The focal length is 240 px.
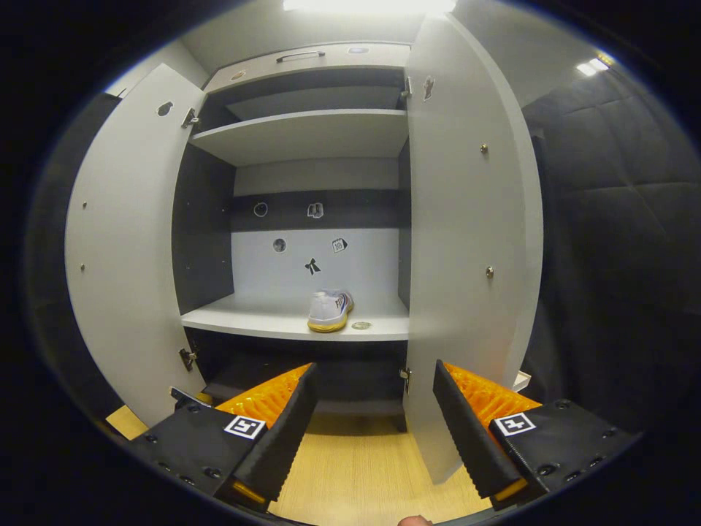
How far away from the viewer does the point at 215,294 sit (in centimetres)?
55.9

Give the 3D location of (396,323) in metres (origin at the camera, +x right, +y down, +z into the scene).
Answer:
(0.086, 0.129, 0.423)

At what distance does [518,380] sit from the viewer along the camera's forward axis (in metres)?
0.42

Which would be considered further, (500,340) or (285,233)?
(285,233)

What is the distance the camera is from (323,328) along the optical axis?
380 mm

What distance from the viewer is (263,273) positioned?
65.4cm

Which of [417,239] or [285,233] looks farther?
[285,233]

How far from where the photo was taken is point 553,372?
0.56 metres

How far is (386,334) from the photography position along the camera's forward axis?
377mm

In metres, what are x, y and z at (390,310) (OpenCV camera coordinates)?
(0.086, 0.120, 0.500)

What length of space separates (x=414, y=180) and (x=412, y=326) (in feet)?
0.85

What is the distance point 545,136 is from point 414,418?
1.14m

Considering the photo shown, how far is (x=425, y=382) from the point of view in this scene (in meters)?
0.26

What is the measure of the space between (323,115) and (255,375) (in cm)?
66.5

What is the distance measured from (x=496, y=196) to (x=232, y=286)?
713 mm

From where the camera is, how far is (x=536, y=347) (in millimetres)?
701

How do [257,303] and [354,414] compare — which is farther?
[257,303]
